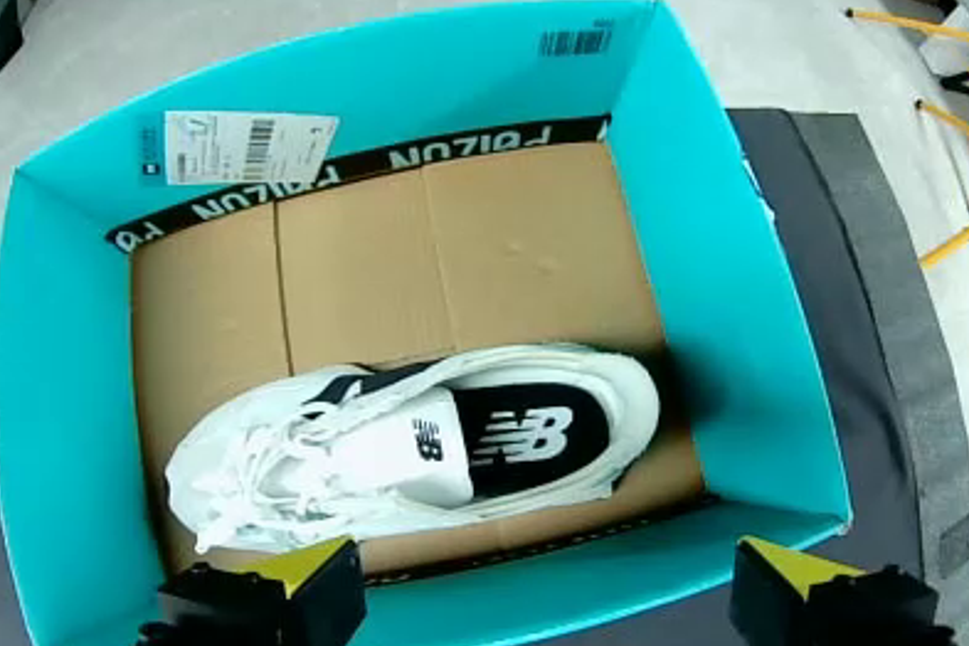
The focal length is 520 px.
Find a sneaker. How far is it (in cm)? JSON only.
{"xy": [504, 430], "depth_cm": 27.9}
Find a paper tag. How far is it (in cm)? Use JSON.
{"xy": [213, 146], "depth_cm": 24.7}
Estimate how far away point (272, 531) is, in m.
0.225
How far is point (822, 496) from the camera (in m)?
0.200
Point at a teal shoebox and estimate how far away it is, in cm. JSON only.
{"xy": [422, 89], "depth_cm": 26.7}
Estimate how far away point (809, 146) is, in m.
0.412
